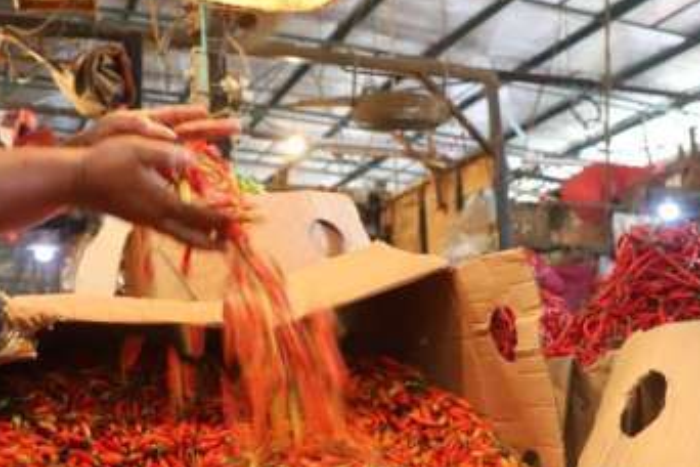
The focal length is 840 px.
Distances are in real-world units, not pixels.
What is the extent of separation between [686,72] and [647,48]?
1.23 metres

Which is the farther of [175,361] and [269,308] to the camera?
[175,361]

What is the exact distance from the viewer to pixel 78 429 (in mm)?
2082

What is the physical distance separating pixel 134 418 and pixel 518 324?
1027 mm

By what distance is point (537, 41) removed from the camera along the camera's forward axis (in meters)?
13.1

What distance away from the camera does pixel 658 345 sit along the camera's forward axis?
219cm

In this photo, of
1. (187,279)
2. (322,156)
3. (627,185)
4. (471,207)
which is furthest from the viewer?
(322,156)

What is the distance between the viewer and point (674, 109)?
15396mm

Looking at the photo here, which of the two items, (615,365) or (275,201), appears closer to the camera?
(615,365)

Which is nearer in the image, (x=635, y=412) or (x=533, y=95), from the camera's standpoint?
(x=635, y=412)

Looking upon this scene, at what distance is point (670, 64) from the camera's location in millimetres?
13915

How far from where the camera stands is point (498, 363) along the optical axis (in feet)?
7.44

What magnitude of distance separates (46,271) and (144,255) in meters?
15.7

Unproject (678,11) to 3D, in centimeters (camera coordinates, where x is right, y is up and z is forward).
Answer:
(446, 306, 1213)

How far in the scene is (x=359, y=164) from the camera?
20443 millimetres

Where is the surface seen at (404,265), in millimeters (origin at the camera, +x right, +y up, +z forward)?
(137, -82, 2252)

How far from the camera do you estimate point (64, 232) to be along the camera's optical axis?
10822mm

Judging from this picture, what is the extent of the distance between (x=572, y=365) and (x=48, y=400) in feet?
4.65

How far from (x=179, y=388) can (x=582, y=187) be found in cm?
928

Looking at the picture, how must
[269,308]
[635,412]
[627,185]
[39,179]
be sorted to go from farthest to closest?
[627,185], [635,412], [269,308], [39,179]

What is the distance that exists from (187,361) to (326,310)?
21.4 inches

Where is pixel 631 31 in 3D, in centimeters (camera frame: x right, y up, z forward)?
(405, 295, 1280)

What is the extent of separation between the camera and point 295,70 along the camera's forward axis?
14.3 meters
